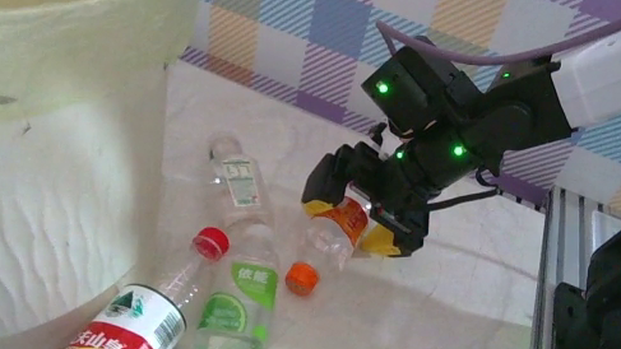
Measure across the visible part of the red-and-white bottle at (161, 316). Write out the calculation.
Real size ≈ 5.9 cm
Endpoints: (125, 287), (182, 334)
Apparent size = √((182 − 125)² + (334 − 287)²) = 74 px
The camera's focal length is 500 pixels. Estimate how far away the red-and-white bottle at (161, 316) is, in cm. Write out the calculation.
Distance = focal length × real size / apparent size = 500 × 5.9 / 74 = 39.9 cm
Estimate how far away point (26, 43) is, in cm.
23.4
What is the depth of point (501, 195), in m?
0.756
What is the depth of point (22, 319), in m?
0.363
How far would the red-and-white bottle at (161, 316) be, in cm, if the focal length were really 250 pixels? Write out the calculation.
Distance = focal length × real size / apparent size = 250 × 5.9 / 74 = 19.9 cm
